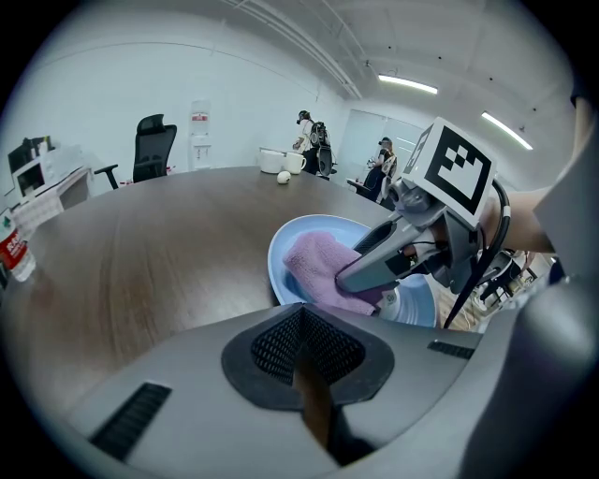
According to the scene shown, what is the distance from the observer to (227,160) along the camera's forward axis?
2191 millimetres

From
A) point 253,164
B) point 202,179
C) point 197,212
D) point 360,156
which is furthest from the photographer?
point 360,156

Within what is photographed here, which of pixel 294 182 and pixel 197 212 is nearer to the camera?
pixel 197 212

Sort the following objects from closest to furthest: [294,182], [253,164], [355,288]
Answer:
[355,288] < [294,182] < [253,164]

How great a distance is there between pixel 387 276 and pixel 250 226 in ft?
0.740

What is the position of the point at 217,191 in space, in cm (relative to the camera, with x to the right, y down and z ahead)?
(-23.0, -12.5, 34.3)

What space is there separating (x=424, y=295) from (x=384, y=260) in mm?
138

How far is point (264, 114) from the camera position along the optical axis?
7.361ft

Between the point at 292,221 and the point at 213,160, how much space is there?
263.4 cm

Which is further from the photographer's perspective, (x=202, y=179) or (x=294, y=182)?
(x=294, y=182)

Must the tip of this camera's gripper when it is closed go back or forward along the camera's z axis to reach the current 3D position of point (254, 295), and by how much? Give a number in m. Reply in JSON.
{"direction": "forward", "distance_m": 0.039}

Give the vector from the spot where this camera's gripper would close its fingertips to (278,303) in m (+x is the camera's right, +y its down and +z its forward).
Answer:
(-0.034, 0.021, 0.038)

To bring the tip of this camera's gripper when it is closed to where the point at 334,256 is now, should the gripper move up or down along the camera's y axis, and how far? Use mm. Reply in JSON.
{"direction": "up", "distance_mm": 31}

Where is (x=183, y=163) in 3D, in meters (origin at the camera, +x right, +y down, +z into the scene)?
(-1.819, -1.140, 1.661)

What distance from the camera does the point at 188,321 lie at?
0.344ft

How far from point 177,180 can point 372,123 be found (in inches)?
213.96

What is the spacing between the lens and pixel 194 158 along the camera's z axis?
5.629 feet

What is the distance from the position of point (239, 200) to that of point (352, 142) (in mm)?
5018

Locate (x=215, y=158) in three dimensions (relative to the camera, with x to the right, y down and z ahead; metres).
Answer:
(-1.460, -1.333, 2.004)

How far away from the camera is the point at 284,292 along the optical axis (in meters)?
0.142

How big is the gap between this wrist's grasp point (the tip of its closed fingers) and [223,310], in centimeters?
9.3

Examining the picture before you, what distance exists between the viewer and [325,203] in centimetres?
43.8

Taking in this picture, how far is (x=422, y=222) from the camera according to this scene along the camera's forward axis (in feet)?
0.302

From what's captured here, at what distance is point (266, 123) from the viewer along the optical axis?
237.8 centimetres

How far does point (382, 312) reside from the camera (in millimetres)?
150

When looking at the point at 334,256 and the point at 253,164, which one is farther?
the point at 253,164

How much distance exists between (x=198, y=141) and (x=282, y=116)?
1.884 m
